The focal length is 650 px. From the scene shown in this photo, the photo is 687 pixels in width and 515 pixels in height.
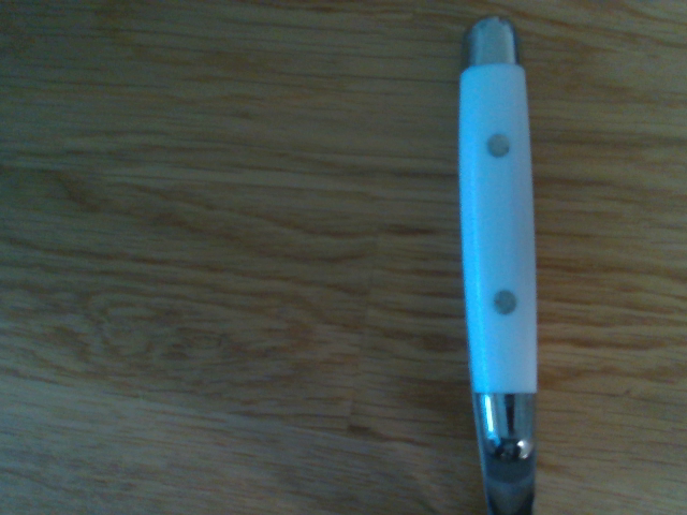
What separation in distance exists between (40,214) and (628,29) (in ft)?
0.505

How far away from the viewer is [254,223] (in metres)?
0.161

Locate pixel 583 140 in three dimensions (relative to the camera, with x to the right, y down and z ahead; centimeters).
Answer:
(5.8, -2.7, 16.0)

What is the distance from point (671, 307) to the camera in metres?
0.154

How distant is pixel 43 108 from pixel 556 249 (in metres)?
0.133

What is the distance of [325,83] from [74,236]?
0.242 ft

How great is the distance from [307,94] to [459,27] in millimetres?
42

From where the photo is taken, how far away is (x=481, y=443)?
0.143 m

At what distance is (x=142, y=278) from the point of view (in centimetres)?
16.1

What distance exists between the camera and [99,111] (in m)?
0.167

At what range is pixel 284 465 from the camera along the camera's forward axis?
6.03 inches

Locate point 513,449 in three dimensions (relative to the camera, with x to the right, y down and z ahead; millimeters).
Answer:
(36, 42, 138)

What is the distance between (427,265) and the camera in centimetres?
15.8

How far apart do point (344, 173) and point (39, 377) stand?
89mm

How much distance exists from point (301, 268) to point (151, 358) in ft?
0.138

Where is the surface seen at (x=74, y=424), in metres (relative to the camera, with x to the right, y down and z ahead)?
(-0.064, 0.041, 0.157)

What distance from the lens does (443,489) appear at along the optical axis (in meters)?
0.151

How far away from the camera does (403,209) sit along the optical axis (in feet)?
0.525
